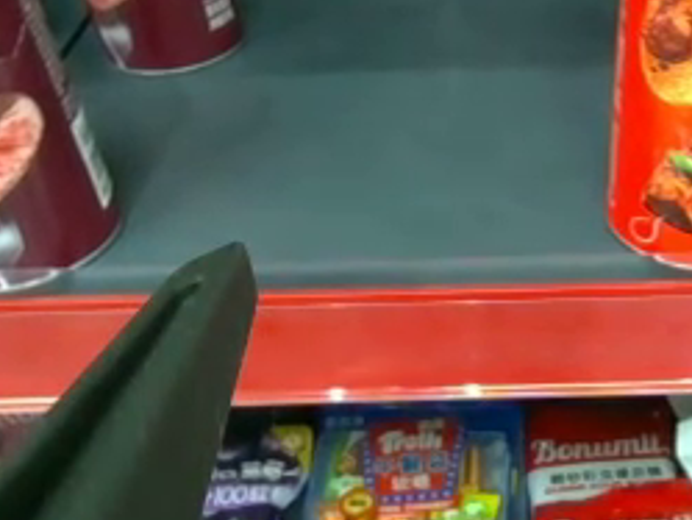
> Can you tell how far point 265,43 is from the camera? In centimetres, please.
It's roughly 45.3 centimetres from the lens.
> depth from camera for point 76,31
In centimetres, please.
Roughly 47.6 centimetres.
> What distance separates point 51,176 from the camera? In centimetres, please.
I'd say 31.9 centimetres.
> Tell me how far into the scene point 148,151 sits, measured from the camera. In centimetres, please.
Estimated at 39.1 centimetres.
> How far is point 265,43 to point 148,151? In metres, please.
It's about 0.095 metres.
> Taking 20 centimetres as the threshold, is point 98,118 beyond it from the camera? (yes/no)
yes
